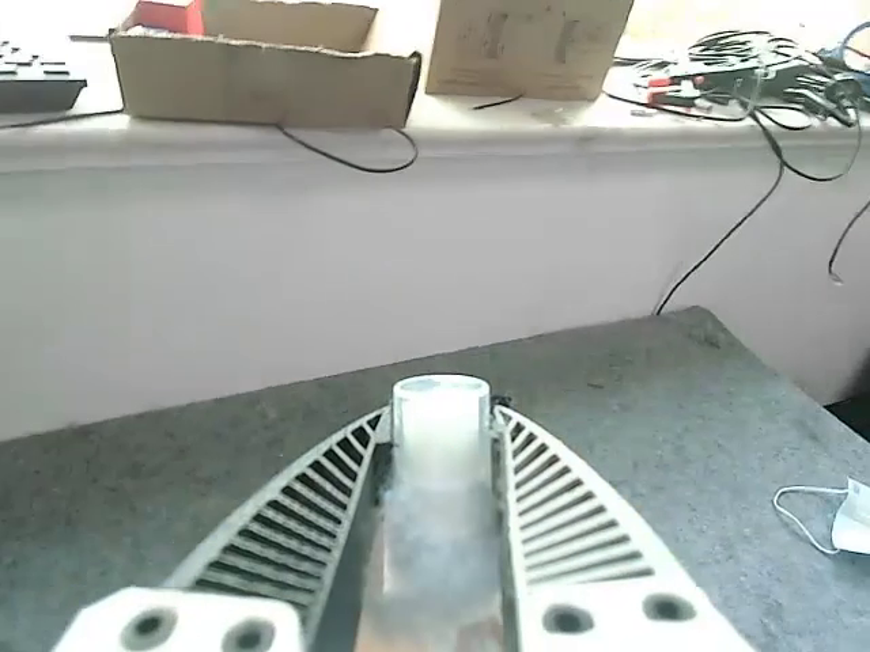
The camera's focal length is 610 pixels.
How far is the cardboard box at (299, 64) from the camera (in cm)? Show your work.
Physical size ≈ 18.1 cm
Endpoints: (115, 57), (419, 69)
Apparent size = √((419 − 115)² + (69 − 57)²) = 304 px
Distance from the camera = focal length × physical size ÷ apparent size = 610 × 18.1 ÷ 304 = 36.3 cm
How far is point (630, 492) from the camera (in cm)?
55.0
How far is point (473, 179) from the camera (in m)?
0.55
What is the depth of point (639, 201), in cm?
65.5
